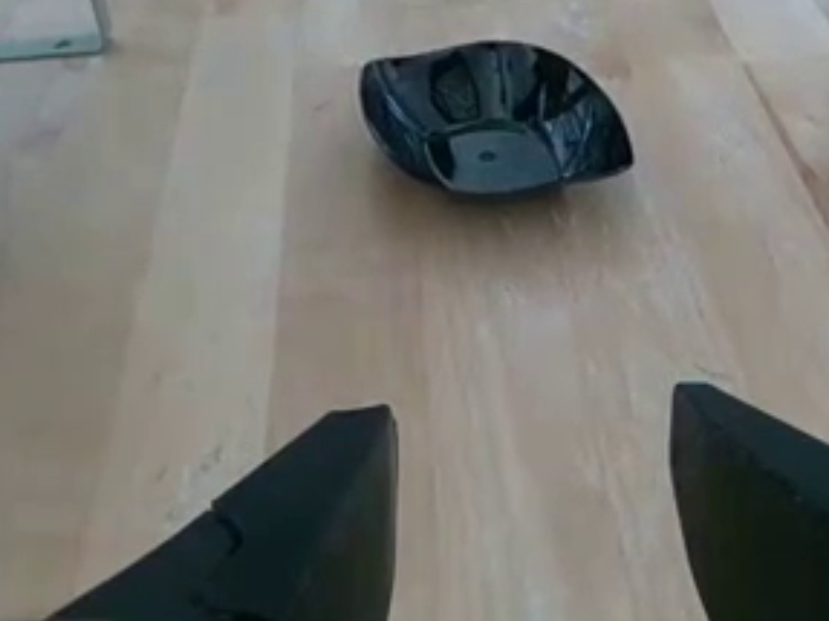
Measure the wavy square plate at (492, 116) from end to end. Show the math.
Physical size ≈ 8.5 cm
Edge pixels: (376, 140), (606, 100)
Apparent size = √((606 − 376)² + (140 − 100)²) = 233 px
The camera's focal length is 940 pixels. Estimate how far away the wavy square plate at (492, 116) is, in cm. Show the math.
Distance = focal length × physical size / apparent size = 940 × 8.5 / 233 = 34.3 cm
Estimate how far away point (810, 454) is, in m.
0.084
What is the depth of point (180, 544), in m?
0.070
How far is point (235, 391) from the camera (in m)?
0.278
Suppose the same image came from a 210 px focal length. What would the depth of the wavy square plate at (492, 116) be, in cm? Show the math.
Distance = focal length × physical size / apparent size = 210 × 8.5 / 233 = 7.7 cm
